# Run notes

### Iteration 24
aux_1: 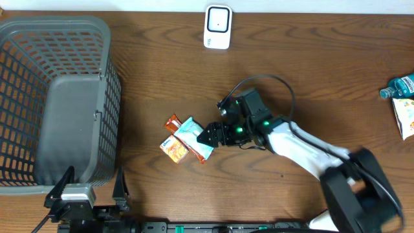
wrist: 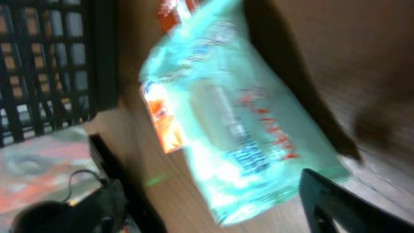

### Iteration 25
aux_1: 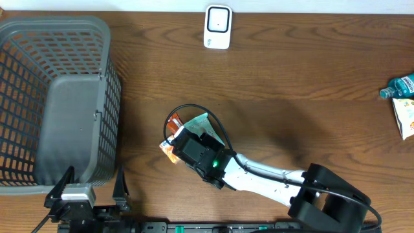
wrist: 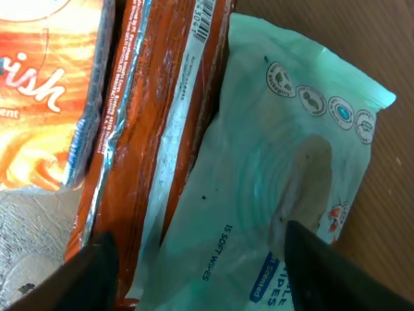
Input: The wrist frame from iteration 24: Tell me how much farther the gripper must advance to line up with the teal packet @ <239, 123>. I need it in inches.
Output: 1 in
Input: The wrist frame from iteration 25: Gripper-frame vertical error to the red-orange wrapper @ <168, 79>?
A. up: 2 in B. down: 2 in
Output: A
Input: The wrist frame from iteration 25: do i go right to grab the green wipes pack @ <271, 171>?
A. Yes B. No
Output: A
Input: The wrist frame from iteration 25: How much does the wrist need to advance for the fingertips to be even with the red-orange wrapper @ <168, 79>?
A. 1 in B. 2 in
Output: A
